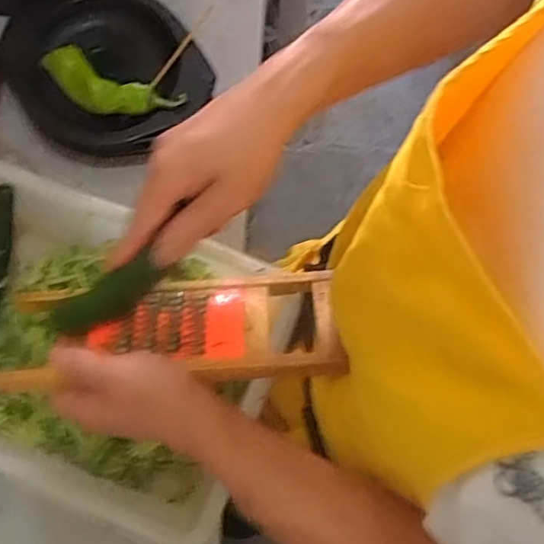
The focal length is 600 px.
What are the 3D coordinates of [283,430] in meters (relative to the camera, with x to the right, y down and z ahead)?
(0.009, 0.153, 0.560)

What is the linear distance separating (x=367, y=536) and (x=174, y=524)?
0.18 metres

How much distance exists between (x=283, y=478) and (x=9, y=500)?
29.9 cm

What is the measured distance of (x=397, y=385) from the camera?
30.6 cm

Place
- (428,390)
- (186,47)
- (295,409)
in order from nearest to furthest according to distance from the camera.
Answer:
(428,390)
(295,409)
(186,47)

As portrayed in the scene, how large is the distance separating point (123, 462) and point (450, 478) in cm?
34.5

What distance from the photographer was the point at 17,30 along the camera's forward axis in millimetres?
638

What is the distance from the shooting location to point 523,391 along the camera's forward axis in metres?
0.21

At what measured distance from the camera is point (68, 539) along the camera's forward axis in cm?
52.1

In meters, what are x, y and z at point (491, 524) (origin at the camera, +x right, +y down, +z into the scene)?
(0.088, 0.104, 0.249)

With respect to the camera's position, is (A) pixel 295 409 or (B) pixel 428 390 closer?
(B) pixel 428 390

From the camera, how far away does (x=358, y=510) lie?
1.203 feet

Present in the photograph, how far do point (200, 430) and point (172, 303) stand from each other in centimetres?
11.6

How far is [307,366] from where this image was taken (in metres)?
0.43

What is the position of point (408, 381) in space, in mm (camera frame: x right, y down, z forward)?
(63, 54, 293)

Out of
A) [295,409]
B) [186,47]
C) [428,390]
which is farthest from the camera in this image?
[186,47]

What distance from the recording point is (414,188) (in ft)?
0.79

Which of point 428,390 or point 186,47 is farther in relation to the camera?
point 186,47

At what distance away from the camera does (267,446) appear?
0.41 m

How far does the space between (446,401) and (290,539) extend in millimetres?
164

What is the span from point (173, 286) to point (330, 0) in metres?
1.45

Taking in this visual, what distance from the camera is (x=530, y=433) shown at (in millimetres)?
213
